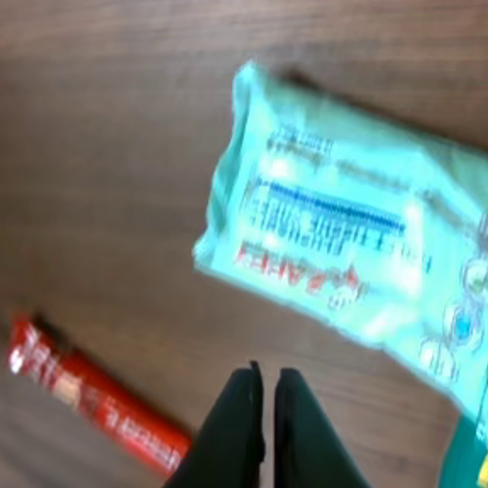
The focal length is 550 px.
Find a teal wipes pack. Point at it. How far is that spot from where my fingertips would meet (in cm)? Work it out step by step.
Where the fingertips would meet: at (266, 393), depth: about 9.5 cm
Teal wipes pack: at (414, 238), depth: about 16.9 cm
Forward = object depth - fingertip depth = 16.9 - 9.5 = 7.4 cm
Right of the fingertips: about 4.5 cm
Down from the fingertips: about -2.0 cm
Straight-line distance = sqrt(forward^2 + right^2 + down^2) = sqrt(7.4^2 + 4.5^2 + (-2.0)^2) = 8.9 cm
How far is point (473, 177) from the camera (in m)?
0.162
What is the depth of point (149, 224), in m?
0.246
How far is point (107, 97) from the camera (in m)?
0.242
